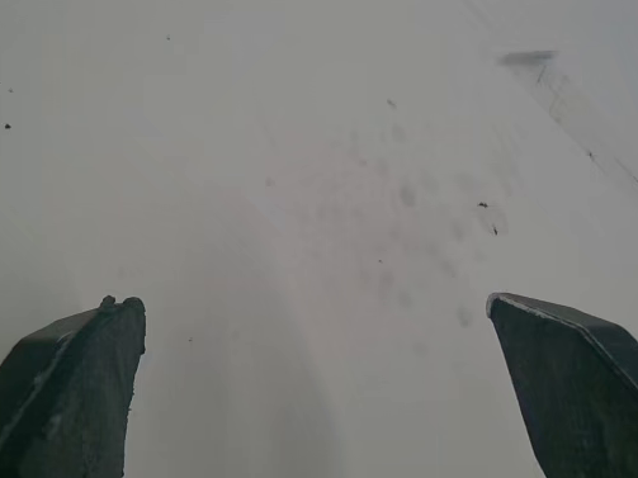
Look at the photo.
A string stretched from the surface at (x=472, y=277) to the surface at (x=595, y=455) would measure 125 mm.
A string stretched from the surface at (x=289, y=462) to the surface at (x=289, y=132) would measure 109 mm.
A string stretched from the surface at (x=505, y=298) to the surface at (x=95, y=440) would measure 75 mm.
Judging by eye, the surface at (x=450, y=235) is 197 mm from the camera.
The camera sees the surface at (x=472, y=277) at a depth of 192 mm.
Checking the surface at (x=289, y=132) against the surface at (x=289, y=462), the one with less depth is the surface at (x=289, y=462).
